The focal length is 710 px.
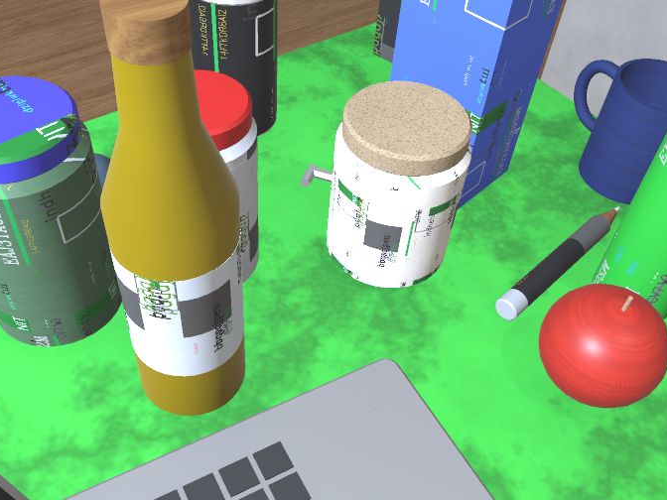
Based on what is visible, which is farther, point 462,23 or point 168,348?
point 462,23

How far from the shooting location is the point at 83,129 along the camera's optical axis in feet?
1.19

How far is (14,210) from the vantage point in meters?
0.34

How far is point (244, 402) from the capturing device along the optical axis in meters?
0.40

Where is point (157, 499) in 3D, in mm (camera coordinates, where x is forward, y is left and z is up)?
(349, 86, -122)

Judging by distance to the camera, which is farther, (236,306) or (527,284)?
(527,284)

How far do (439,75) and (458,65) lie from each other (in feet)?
0.06

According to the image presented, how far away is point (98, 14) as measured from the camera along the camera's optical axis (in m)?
2.07

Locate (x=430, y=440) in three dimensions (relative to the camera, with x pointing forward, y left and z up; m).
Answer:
(0.382, -0.052, -0.102)

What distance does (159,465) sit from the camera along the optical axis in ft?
1.19

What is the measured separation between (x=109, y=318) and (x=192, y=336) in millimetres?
107

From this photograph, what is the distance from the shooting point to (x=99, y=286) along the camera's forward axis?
404mm

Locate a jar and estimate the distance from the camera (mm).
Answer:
(26,205), 335 mm

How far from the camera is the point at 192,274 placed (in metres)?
0.31

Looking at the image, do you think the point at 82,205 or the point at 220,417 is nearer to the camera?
the point at 82,205

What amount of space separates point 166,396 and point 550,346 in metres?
0.21

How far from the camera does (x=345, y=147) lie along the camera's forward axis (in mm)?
414

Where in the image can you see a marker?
(554,265)

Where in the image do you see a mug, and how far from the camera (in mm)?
[632,120], 498 mm

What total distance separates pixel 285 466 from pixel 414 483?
6.7 centimetres
